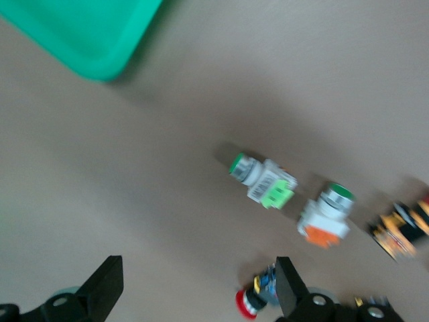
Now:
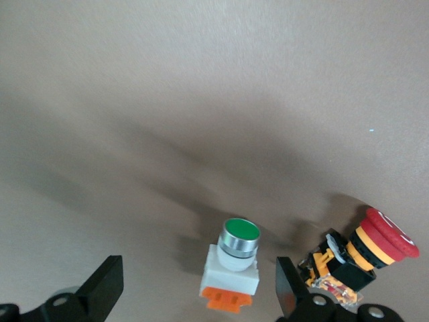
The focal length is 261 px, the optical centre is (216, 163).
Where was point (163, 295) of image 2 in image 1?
[262, 229]
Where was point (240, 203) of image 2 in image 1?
[340, 172]
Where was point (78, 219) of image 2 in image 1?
[218, 165]
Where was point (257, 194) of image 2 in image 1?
[355, 167]
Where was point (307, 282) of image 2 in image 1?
[375, 235]
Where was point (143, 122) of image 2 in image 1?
[290, 104]
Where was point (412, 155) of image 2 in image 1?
out of view
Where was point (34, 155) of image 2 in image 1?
[203, 115]
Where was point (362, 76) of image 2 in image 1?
out of view
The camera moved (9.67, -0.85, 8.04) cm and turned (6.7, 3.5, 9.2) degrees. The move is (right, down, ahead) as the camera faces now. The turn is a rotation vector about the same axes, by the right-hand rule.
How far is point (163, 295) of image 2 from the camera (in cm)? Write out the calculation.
In image 1: (262, 229)
Lens distortion: small
Without the rotation = (262, 229) rotated by (-6.7, -3.5, -9.2) degrees = (260, 254)
Shift in x = 260 − 163 = 97 px
Pixels from centre = 260 − 216 = 44 px
Depth = (focal length × move right − pixels from centre × move ahead) ÷ shift = (261 × 9.67 − 44 × 8.04) ÷ 97 = (2523.87 − 353.76) ÷ 97 = 2170.11 ÷ 97 = 22.4 cm
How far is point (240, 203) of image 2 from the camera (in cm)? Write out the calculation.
In image 1: (340, 172)
Lens distortion: small
Without the rotation = (340, 172) rotated by (-6.7, -3.5, -9.2) degrees = (324, 184)
Shift in x = 324 − 240 = 84 px
Pixels from centre = 324 − 216 = 108 px
Depth = (focal length × move right − pixels from centre × move ahead) ÷ shift = (261 × 9.67 − 108 × 8.04) ÷ 84 = (2523.87 − 868.32) ÷ 84 = 1655.55 ÷ 84 = 19.7 cm
